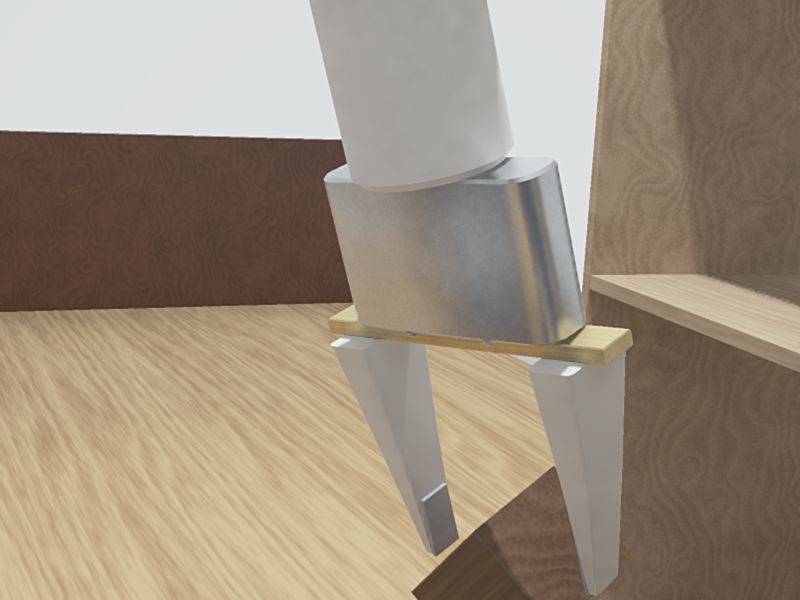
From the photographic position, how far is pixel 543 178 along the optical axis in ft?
1.354

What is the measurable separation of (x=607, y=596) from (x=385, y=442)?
0.259 metres

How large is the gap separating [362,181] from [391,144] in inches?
0.78

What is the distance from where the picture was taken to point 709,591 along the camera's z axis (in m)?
0.727

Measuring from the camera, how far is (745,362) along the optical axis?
2.318ft

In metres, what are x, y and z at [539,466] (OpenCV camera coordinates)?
(0.120, 0.143, 1.157)

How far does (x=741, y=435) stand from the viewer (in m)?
0.714

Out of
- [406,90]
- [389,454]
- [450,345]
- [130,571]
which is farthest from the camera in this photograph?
[130,571]

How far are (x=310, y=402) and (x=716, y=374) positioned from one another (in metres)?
0.674

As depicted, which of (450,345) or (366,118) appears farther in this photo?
(450,345)

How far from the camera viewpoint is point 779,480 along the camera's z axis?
72.8cm

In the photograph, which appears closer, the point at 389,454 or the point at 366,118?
the point at 366,118

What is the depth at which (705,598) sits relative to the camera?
72.7cm

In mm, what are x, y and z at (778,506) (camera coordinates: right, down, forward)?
(206, 112, 731)

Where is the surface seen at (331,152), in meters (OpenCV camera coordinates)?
(-0.092, -0.198, 1.802)

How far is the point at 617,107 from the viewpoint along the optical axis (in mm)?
654

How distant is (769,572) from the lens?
738mm

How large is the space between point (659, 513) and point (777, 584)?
9.1cm

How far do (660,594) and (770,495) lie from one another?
0.266 feet

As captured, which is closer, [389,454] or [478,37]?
[478,37]

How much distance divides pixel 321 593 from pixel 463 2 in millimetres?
537

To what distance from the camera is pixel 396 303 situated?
0.463 meters

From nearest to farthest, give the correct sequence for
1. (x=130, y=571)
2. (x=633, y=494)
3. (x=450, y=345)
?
(x=450, y=345) < (x=633, y=494) < (x=130, y=571)
